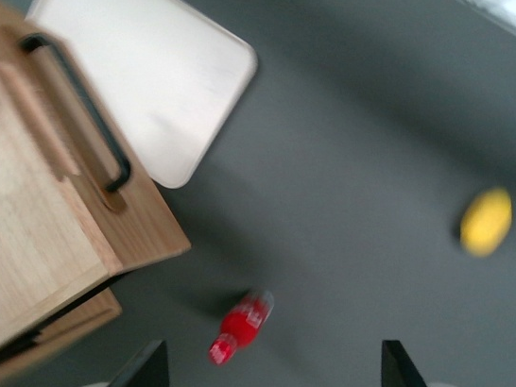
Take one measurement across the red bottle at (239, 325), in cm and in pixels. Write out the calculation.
Real size ≈ 5.3 cm
Endpoints: (225, 316), (255, 336)
Apparent size = √((255 - 225)² + (336 - 316)²) = 36 px
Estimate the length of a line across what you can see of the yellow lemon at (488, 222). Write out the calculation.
Real size ≈ 6.4 cm
Endpoints: (468, 208), (506, 234)
Apparent size = √((506 - 468)² + (234 - 208)²) = 46 px
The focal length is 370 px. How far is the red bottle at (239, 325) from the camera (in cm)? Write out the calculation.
Depth = focal length × real size / apparent size = 370 × 5.3 / 36 = 54.5 cm
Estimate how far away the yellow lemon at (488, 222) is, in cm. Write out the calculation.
Depth = focal length × real size / apparent size = 370 × 6.4 / 46 = 51.5 cm
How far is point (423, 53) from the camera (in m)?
0.55
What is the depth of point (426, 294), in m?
0.59
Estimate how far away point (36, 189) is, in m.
0.37
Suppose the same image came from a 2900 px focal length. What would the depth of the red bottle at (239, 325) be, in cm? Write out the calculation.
Depth = focal length × real size / apparent size = 2900 × 5.3 / 36 = 426.9 cm
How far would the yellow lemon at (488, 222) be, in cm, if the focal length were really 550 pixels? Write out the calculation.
Depth = focal length × real size / apparent size = 550 × 6.4 / 46 = 76.5 cm
